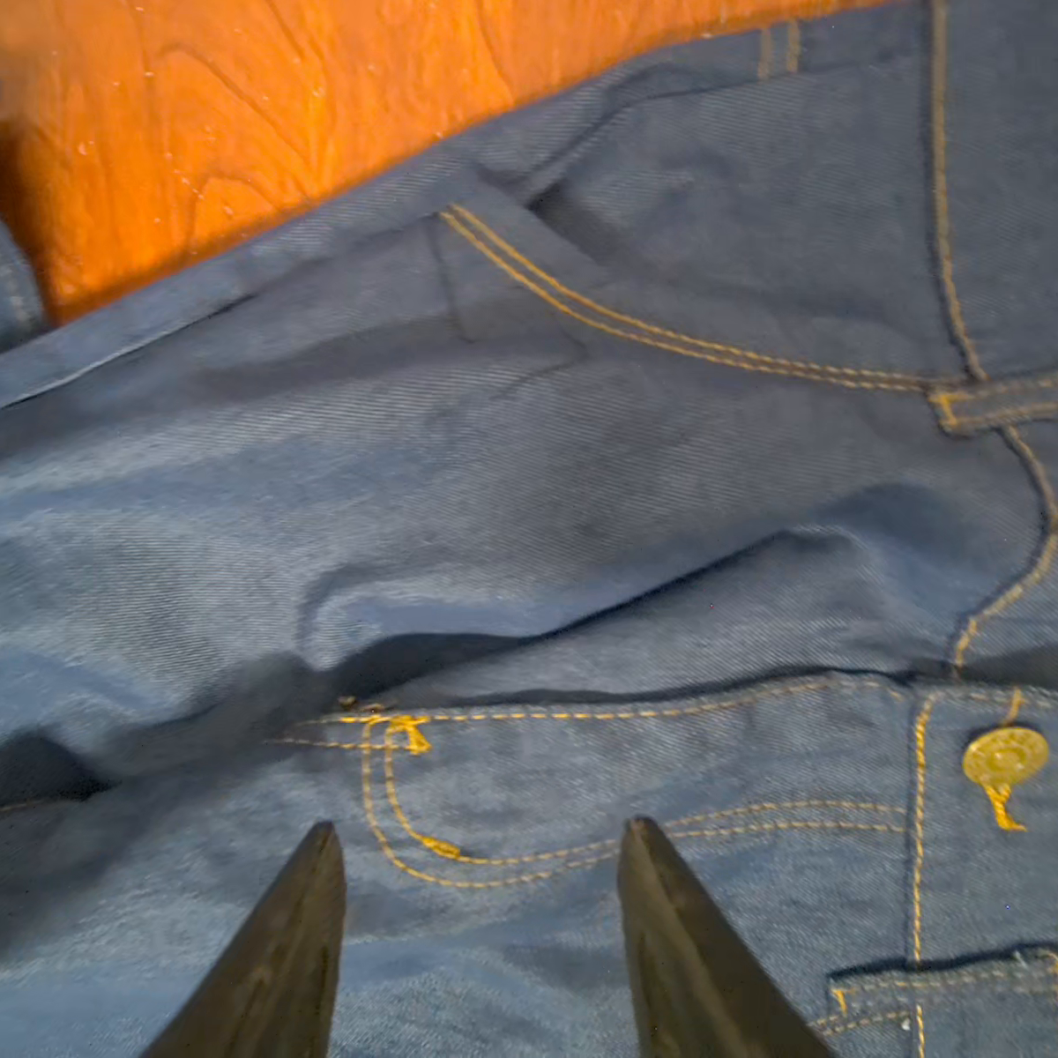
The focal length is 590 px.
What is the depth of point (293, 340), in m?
0.179
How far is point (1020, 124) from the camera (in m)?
0.150
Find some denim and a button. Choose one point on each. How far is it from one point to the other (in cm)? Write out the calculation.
Denim: pixel (654, 472), depth ≈ 16.3 cm
Button: pixel (1007, 755), depth ≈ 16.3 cm
Offset in the image plane ≈ 12.2 cm
Depth offset = 16.3 − 16.3 = 0.0 cm
Straight-line distance = √(offset in the image plane² + depth offset²) = √(12.2² + 0.0²) = 12.2 cm
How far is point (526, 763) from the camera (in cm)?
16.8
